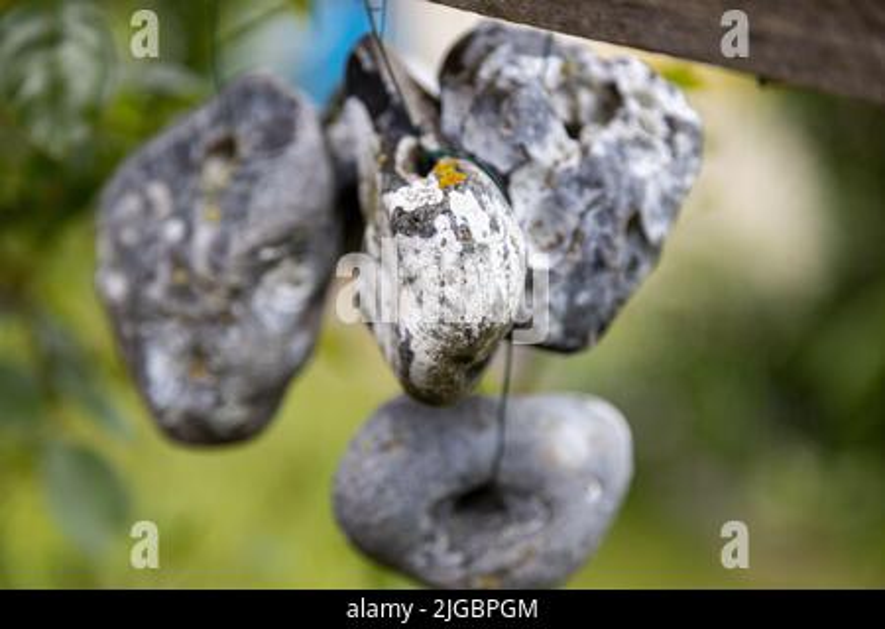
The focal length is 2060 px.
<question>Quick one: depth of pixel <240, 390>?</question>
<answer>Around 42.6 centimeters.</answer>
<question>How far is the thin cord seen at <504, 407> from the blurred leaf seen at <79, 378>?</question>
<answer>Around 16.6 centimeters.</answer>
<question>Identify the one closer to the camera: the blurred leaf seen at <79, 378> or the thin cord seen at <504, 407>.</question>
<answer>The thin cord.</answer>
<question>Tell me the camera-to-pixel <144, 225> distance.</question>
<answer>Around 43.3 centimeters.</answer>
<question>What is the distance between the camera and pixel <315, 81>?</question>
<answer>Around 48.1 centimeters.</answer>
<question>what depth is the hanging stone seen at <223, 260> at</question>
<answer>Around 41.8 centimeters.</answer>
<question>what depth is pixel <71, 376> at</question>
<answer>Around 53.5 centimeters.</answer>
